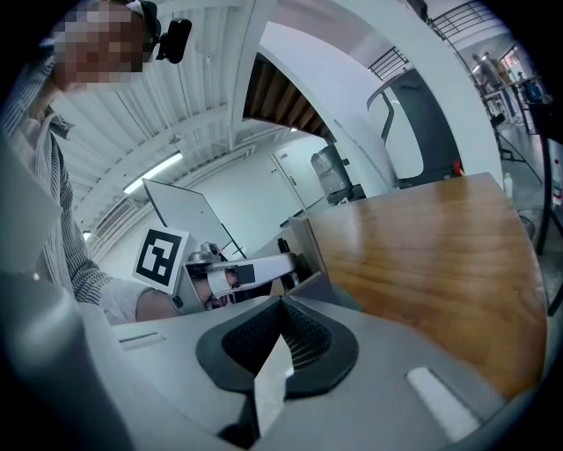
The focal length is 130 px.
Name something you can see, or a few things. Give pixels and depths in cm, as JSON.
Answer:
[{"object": "pen holder", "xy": [308, 242], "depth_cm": 14.7}]

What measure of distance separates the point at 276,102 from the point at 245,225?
9.039 feet

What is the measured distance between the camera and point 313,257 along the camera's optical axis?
148 millimetres

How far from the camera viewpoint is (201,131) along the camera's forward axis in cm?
192.8

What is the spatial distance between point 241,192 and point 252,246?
1401mm

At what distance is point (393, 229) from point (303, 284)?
0.922 feet

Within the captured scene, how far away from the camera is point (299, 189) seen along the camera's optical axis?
378.8 cm

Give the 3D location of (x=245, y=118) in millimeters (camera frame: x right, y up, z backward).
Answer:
(-679, 2015, -2049)

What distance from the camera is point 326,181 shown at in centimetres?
247.9

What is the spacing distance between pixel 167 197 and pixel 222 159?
2.209 meters

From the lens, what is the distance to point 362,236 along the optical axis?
32.7cm

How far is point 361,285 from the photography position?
199mm

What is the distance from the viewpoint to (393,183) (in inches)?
43.59

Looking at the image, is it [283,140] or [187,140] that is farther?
[283,140]

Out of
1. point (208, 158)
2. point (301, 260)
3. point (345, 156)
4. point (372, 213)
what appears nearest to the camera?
point (301, 260)

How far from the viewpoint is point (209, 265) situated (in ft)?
0.419

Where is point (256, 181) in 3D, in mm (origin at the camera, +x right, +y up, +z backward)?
(-685, 1199, -3402)

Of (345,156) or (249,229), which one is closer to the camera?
(345,156)
